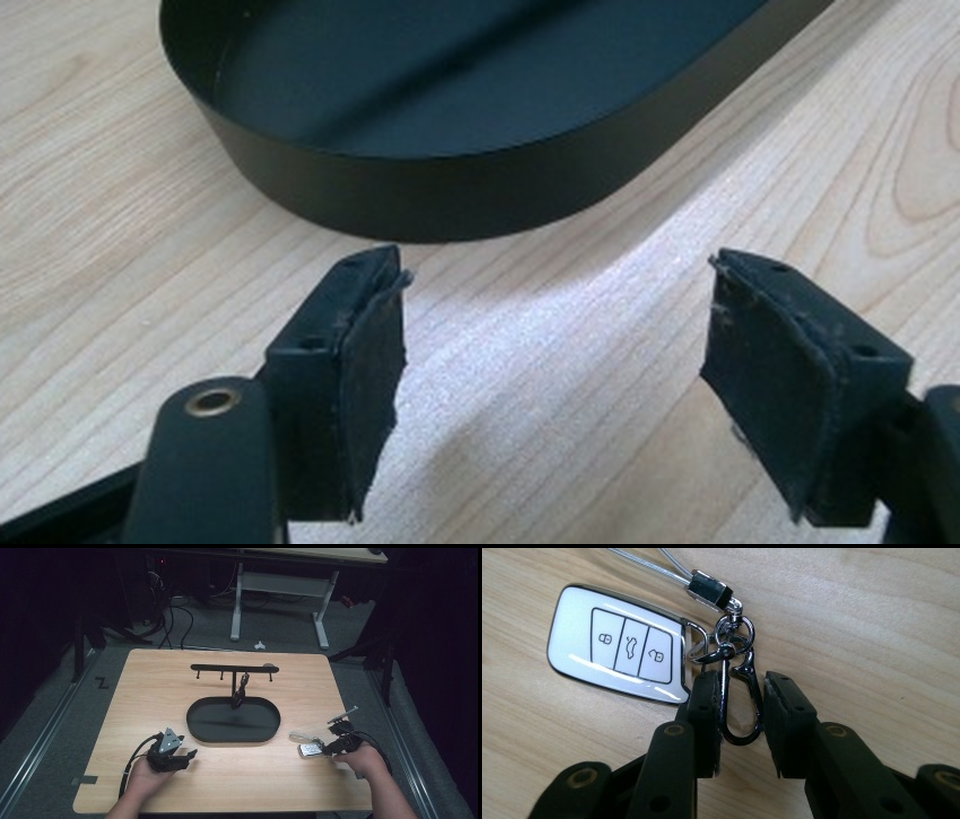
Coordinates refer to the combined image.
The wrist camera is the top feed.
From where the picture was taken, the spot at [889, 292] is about 130 mm away.
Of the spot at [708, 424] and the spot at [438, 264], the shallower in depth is the spot at [708, 424].
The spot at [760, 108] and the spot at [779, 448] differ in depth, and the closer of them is the spot at [779, 448].
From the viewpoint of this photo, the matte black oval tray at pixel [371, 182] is 129 mm away.
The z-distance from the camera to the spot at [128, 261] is 153 mm.
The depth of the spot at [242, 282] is 147 mm.
